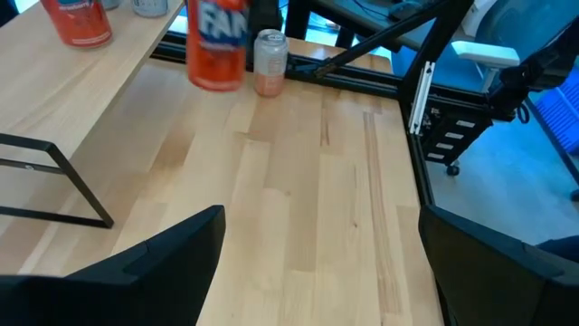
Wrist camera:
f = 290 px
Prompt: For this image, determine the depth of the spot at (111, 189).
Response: 446 millimeters

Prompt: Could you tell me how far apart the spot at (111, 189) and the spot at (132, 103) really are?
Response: 192 millimeters

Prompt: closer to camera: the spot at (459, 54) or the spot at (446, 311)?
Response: the spot at (446, 311)

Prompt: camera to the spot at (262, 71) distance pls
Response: 584 millimeters

